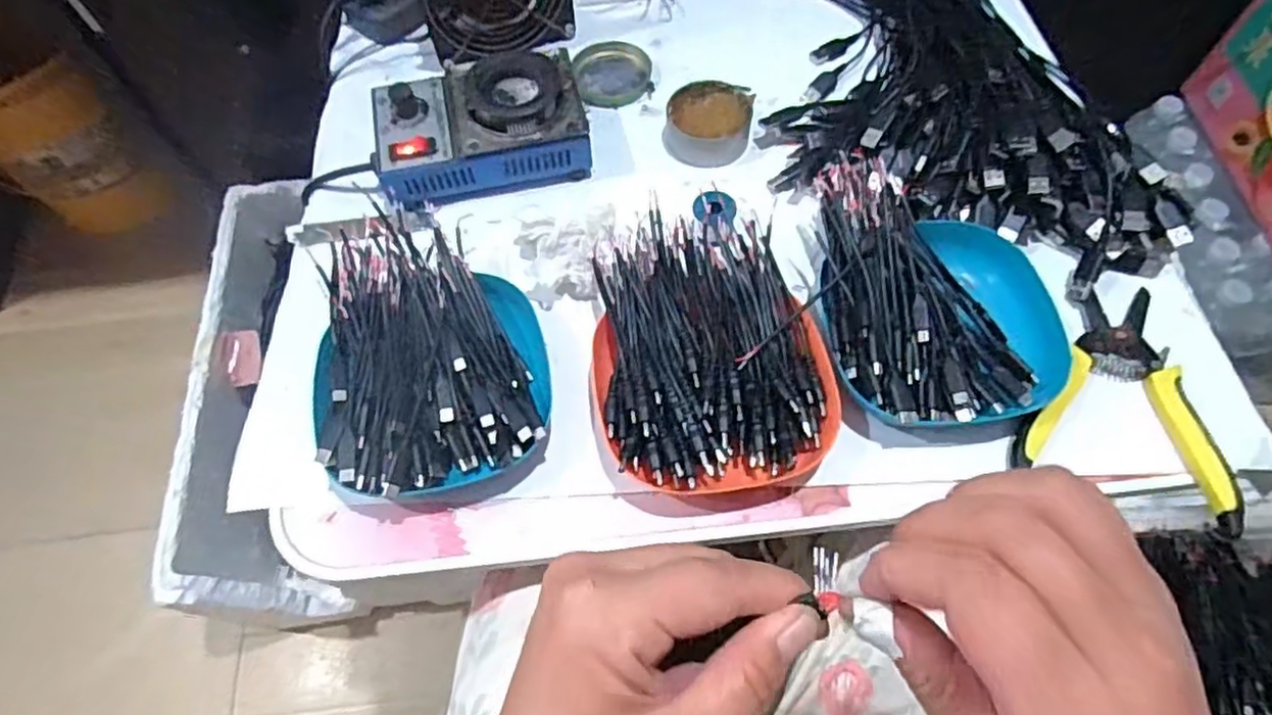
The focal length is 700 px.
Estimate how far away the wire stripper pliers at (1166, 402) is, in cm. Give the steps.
Edge pixels: (1010, 447), (1244, 524)
Physical span parallel to the image plane ≈ 15.0 cm
Span in the image = √((1244 − 1010)² + (524 − 447)²) = 246 px
Depth = focal length × physical span / span in the image = 700 × 15.0 / 246 = 42.7 cm
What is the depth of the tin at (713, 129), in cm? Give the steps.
Edge pixels: (664, 125), (751, 125)
Physical span parallel to the image plane ≈ 6.7 cm
Span in the image = 751 − 664 = 87 px
Depth = focal length × physical span / span in the image = 700 × 6.7 / 87 = 53.9 cm
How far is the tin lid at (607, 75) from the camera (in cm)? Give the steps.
Edge pixels: (572, 72), (652, 72)
Physical span parallel to the image plane ≈ 6.7 cm
Span in the image = 652 − 572 = 80 px
Depth = focal length × physical span / span in the image = 700 × 6.7 / 80 = 58.6 cm
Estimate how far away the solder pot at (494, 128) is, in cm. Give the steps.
Edge pixels: (375, 145), (585, 108)
Physical span parallel to the image plane ≈ 15.5 cm
Span in the image = √((585 − 375)² + (145 − 108)²) = 213 px
Depth = focal length × physical span / span in the image = 700 × 15.5 / 213 = 50.9 cm
